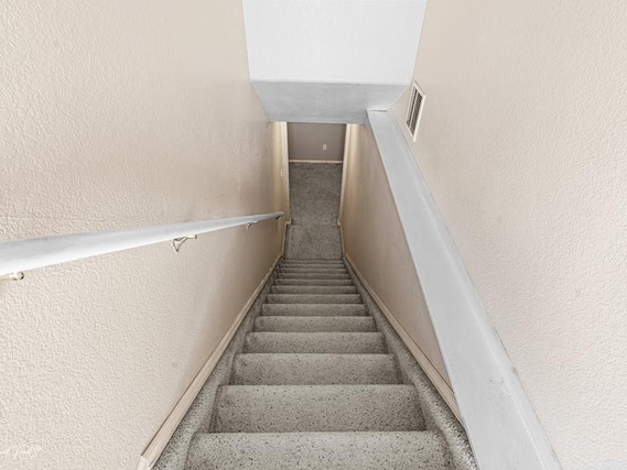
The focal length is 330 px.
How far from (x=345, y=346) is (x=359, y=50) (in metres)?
1.94

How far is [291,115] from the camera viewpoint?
308 cm

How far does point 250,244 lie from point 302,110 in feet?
4.54

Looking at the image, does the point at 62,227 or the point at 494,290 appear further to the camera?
the point at 494,290

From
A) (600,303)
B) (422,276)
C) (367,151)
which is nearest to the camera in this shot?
(600,303)

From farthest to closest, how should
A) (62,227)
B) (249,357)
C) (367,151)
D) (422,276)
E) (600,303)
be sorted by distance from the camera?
(367,151) > (249,357) > (422,276) > (600,303) > (62,227)

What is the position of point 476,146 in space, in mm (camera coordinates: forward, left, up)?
(1234, -623, 336)

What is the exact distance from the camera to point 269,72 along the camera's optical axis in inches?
89.2

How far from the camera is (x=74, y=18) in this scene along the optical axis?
602mm

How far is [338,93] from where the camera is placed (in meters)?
2.51

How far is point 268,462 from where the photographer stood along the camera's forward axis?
96cm

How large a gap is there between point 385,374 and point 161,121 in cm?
136

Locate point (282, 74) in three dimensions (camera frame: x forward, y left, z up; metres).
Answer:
(2.28, 0.21, 1.12)

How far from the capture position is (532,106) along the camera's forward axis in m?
0.92

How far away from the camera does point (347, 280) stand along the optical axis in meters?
4.14

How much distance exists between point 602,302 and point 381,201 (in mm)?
1829

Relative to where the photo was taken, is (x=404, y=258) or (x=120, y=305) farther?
(x=404, y=258)

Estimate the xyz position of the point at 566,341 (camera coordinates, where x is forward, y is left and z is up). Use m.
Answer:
(0.76, -0.60, -0.25)

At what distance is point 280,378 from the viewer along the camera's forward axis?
1524mm

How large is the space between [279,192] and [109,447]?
4.11 meters

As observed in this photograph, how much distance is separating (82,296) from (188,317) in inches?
21.9

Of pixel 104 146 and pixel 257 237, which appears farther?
pixel 257 237

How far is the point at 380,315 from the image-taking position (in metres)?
2.13
